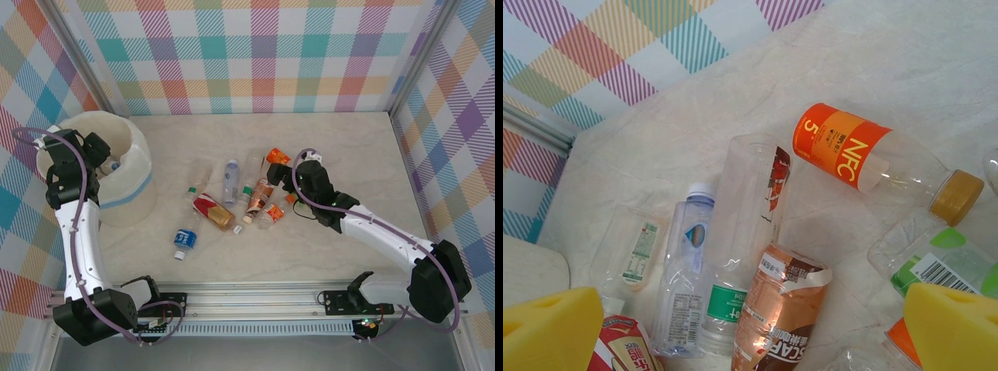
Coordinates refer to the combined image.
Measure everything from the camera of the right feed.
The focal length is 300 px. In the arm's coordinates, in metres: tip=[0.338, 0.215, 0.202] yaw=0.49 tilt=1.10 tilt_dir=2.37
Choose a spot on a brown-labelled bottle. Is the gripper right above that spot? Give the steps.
Brown-labelled bottle: at (777, 309)
Spot straight below the gripper: (879, 343)
Offset right in the image ≈ -0.055 m
Offset up in the image ≈ 0.022 m
Image right, in the arm's axes = (cos(yaw), sin(yaw)) = (cos(0.49), sin(0.49)) = (0.882, 0.471)
Image up, in the arm's axes = (-sin(yaw), cos(yaw)) = (-0.471, 0.882)
Move = offset right × image right + offset up × image up = -0.055 × (0.882, 0.471) + 0.022 × (-0.471, 0.882) = (-0.059, -0.007) m
Target = tip + move = (0.338, 0.215) + (-0.059, -0.007) = (0.279, 0.208) m
Distance to move = √((-0.059)² + (-0.007)²) = 0.059 m
Lined up (within 0.02 m)? 0.059 ≥ 0.02, so no
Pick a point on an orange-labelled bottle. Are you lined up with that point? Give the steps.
Orange-labelled bottle: at (843, 146)
Spot straight below the gripper: (879, 343)
Offset right in the image ≈ 0.015 m, after correcting for the viewing angle (in raw pixels, the point is left of the landing spot)
Offset up in the image ≈ 0.141 m
Image right, in the arm's axes = (cos(yaw), sin(yaw)) = (cos(0.49), sin(0.49)) = (0.882, 0.471)
Image up, in the arm's axes = (-sin(yaw), cos(yaw)) = (-0.471, 0.882)
Move = offset right × image right + offset up × image up = 0.015 × (0.882, 0.471) + 0.141 × (-0.471, 0.882) = (-0.053, 0.131) m
Target = tip + move = (0.338, 0.215) + (-0.053, 0.131) = (0.285, 0.346) m
Distance to move = √((-0.053)² + 0.131²) = 0.141 m
Lined up (within 0.02 m)? 0.141 ≥ 0.02, so no
